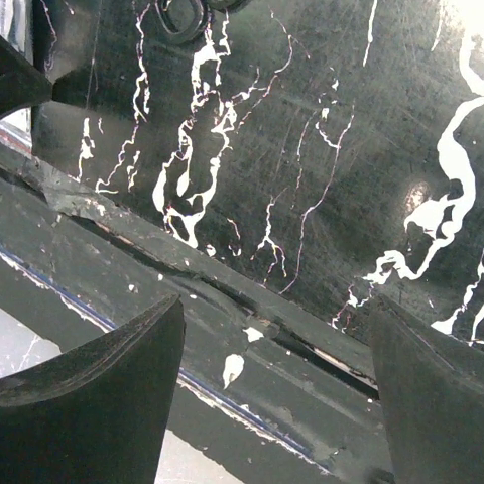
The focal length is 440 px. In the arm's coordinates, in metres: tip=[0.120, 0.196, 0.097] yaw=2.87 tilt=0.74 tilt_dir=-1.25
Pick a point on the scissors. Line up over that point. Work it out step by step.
Scissors: at (177, 35)
Going straight down, the gripper lands at: (352, 241)
Offset right in the image: about -0.098 m
Offset up in the image: about 0.103 m
Image right, in the arm's axes = (cos(yaw), sin(yaw)) = (cos(2.87), sin(2.87)) = (-0.963, 0.268)
Image up, in the arm's axes = (-sin(yaw), cos(yaw)) = (-0.268, -0.963)
Move = offset right * image right + offset up * image up = -0.098 * (-0.963, 0.268) + 0.103 * (-0.268, -0.963) = (0.067, -0.125) m
Target = tip + move = (0.120, 0.196) + (0.067, -0.125) = (0.187, 0.071) m
Distance to move = sqrt(0.067^2 + (-0.125)^2) = 0.142 m
Lined up already (within 0.02 m)? 0.142 >= 0.02, so no
